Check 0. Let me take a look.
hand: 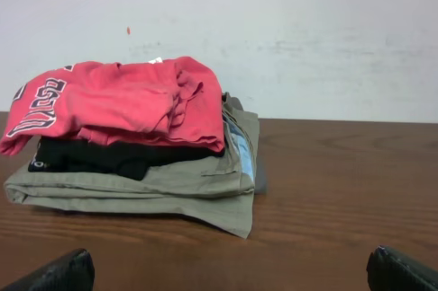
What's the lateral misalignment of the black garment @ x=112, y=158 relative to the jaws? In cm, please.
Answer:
left 13.5 centimeters
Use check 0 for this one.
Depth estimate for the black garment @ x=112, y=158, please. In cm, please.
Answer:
around 33.0 centimeters
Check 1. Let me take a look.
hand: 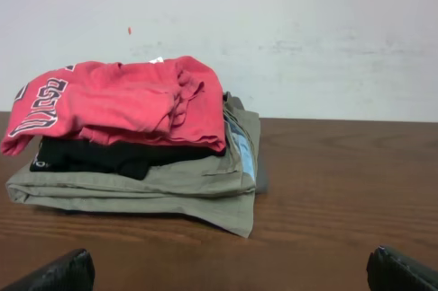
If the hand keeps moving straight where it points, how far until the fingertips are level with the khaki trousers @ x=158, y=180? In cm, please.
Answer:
around 21.9 centimeters
